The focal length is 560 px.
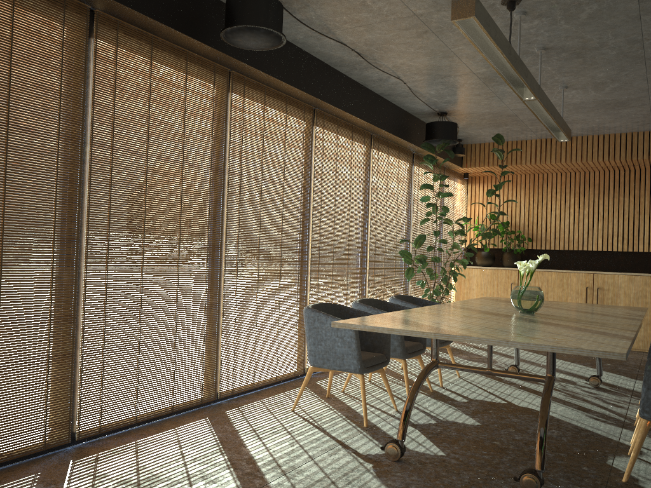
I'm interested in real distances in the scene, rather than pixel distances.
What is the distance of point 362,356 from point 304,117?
9.20ft

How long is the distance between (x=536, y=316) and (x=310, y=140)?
3.08 metres

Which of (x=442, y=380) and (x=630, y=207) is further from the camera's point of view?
(x=630, y=207)

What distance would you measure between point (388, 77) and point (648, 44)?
2.64m

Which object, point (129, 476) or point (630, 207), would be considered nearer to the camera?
point (129, 476)

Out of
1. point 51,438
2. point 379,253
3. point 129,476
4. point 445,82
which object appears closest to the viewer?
point 129,476

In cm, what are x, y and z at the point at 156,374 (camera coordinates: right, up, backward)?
(-136, -105, -453)

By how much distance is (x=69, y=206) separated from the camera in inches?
151

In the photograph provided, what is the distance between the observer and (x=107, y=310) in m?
4.12

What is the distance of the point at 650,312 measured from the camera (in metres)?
9.12

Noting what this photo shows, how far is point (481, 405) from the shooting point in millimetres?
5426

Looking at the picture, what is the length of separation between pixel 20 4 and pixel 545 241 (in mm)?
9384

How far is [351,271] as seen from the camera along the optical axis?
7.28 m

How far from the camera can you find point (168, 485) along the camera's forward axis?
333cm

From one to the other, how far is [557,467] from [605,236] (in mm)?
7261

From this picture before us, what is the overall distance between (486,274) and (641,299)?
2.55 metres

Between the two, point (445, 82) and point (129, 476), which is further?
point (445, 82)

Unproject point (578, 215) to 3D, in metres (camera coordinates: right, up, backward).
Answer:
(4.61, 0.53, -10.28)

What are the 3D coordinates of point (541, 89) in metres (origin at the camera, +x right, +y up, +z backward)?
(2.01, 1.43, -5.24)

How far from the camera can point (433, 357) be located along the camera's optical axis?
14.0 feet

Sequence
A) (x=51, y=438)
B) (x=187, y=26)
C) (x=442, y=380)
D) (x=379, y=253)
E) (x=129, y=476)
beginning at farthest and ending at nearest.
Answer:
(x=379, y=253) → (x=442, y=380) → (x=187, y=26) → (x=51, y=438) → (x=129, y=476)

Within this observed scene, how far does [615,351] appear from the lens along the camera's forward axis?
303cm

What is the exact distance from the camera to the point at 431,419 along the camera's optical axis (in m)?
4.89
